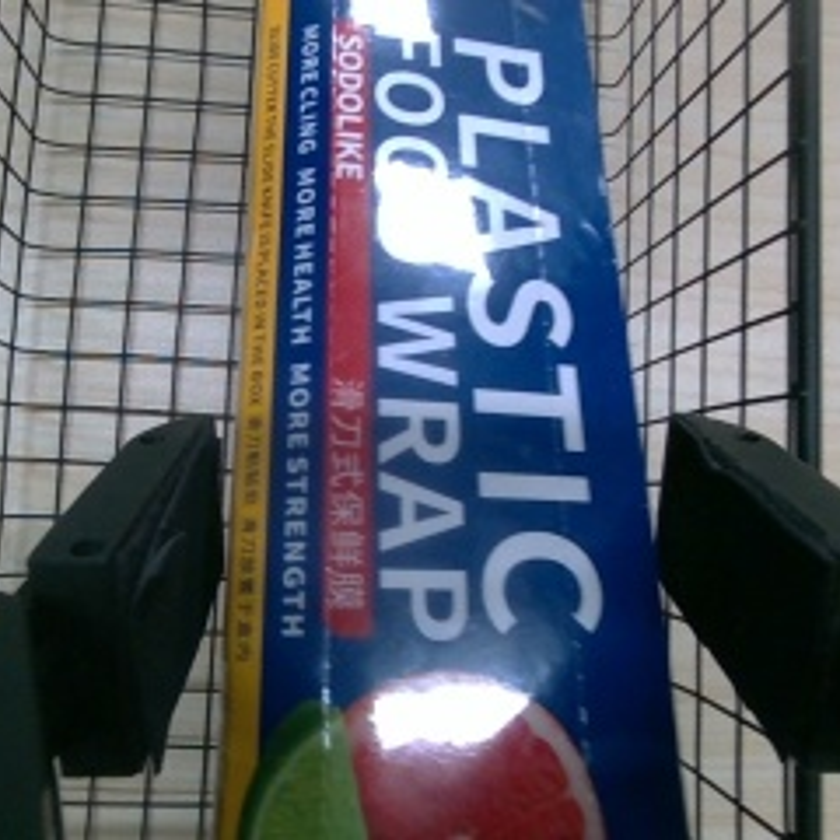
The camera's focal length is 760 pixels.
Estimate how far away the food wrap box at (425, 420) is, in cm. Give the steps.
Actual size ≈ 4.3 cm
Opposite edges: (239, 420), (635, 420)
Size in the image = 635 − 239 = 396 px
Depth = focal length × actual size / size in the image = 760 × 4.3 / 396 = 8.3 cm
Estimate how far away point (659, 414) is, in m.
0.195
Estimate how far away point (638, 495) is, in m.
0.080
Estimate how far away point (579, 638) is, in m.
0.083
